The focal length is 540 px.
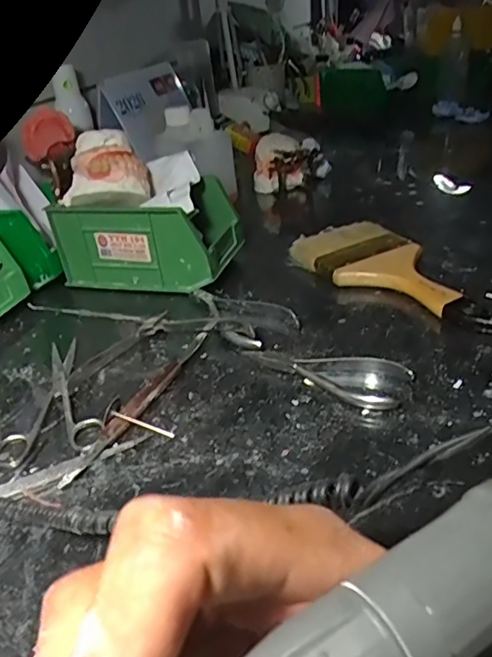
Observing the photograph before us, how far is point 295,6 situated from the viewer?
2017 mm

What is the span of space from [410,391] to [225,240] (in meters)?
0.291

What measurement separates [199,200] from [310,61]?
1017 millimetres

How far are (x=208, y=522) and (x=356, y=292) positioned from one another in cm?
42.3

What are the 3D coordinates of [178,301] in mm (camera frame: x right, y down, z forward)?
(-66, -26, 527)

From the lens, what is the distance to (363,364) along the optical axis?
39.1 centimetres

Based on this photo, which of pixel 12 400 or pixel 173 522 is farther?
pixel 12 400

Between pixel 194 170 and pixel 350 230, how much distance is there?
172 millimetres

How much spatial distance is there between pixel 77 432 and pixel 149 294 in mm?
208

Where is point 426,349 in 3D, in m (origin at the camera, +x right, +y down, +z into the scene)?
(0.137, 0.016, 0.410)

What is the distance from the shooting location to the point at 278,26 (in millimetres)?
1231

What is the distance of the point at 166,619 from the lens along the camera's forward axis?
92 mm

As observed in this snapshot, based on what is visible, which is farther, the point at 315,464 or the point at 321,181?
the point at 321,181

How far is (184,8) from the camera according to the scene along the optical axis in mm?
1112

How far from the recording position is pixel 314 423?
1.155ft

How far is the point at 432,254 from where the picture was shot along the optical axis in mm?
547

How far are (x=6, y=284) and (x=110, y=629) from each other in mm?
475

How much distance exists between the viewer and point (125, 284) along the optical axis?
1.818 ft

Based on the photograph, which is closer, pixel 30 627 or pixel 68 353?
pixel 30 627

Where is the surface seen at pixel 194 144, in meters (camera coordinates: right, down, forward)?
(-0.067, -0.239, 0.709)

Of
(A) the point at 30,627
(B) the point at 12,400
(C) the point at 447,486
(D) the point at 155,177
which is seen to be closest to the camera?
(A) the point at 30,627

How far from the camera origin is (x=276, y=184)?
76.9 cm

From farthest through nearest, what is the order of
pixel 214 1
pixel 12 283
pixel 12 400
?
1. pixel 214 1
2. pixel 12 283
3. pixel 12 400
